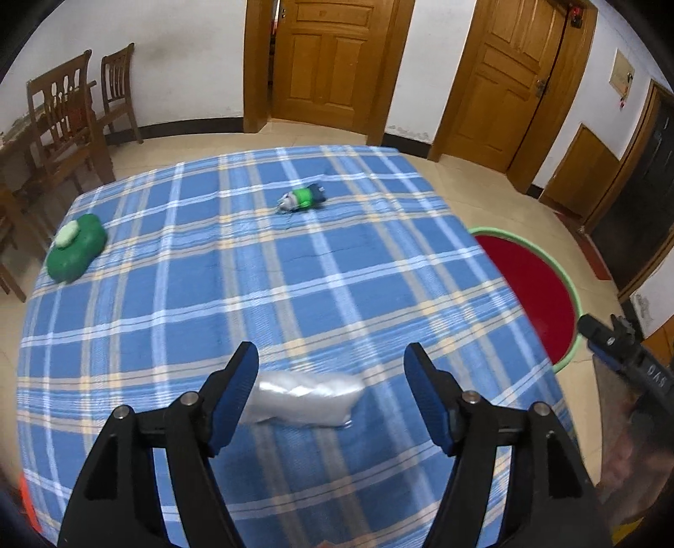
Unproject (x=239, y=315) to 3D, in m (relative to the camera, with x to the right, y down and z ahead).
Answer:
(-0.072, 0.028, 0.187)

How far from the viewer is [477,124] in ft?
5.051

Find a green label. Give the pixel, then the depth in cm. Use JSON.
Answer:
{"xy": [303, 198], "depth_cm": 25.7}

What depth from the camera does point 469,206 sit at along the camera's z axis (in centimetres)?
135.8

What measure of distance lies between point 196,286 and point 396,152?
36.9 cm

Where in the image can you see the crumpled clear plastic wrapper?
(303, 401)

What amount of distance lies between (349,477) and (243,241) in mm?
213

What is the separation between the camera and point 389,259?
239 mm

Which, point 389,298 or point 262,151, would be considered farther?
point 262,151

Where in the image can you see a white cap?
(67, 234)

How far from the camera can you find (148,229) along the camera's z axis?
0.749 ft

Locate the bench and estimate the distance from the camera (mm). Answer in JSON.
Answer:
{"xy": [379, 261], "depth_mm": 236}

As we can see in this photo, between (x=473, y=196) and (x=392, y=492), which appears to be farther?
(x=473, y=196)

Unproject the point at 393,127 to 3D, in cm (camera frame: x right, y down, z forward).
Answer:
(40.0, -101.9, 149.9)

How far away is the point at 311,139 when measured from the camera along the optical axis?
1587 mm

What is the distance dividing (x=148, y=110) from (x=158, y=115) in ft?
0.374

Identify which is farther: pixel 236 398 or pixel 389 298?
pixel 389 298

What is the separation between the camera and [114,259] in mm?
198

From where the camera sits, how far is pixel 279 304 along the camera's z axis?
198 millimetres

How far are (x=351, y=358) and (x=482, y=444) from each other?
13.1 centimetres

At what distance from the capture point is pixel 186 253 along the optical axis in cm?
21.5
